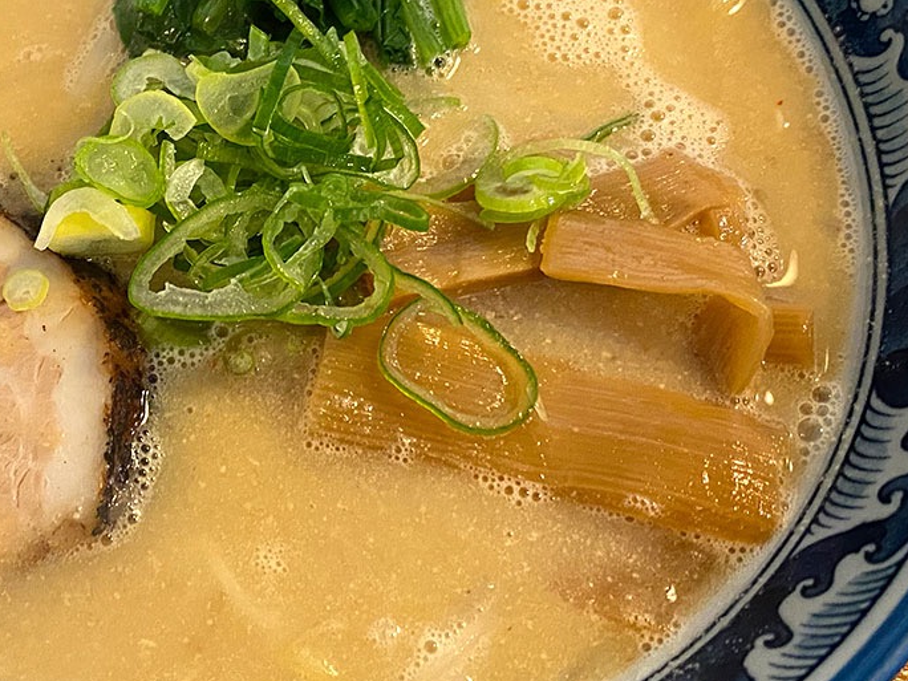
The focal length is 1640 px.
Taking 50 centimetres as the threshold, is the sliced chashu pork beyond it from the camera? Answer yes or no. No.
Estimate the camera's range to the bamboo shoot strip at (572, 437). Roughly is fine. 21 centimetres.
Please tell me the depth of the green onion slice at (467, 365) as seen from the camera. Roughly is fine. 21 centimetres.
